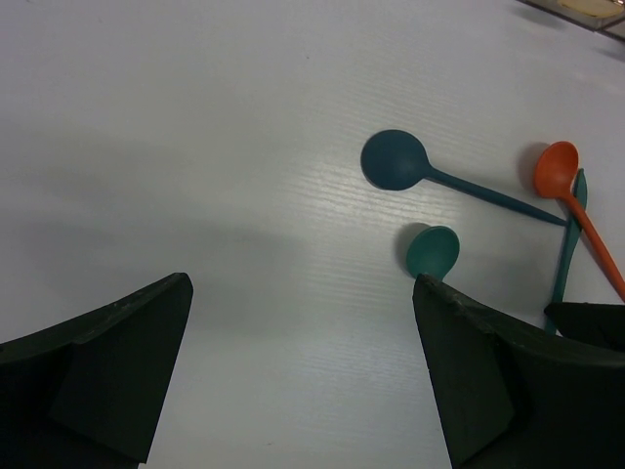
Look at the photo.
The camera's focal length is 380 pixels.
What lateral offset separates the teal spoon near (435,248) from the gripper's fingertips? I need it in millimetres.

right by 91

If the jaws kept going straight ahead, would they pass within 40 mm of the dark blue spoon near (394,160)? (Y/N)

N

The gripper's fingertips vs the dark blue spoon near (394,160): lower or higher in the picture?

lower

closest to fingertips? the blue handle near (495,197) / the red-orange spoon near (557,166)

blue handle

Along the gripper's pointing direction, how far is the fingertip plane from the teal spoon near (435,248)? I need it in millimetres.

84

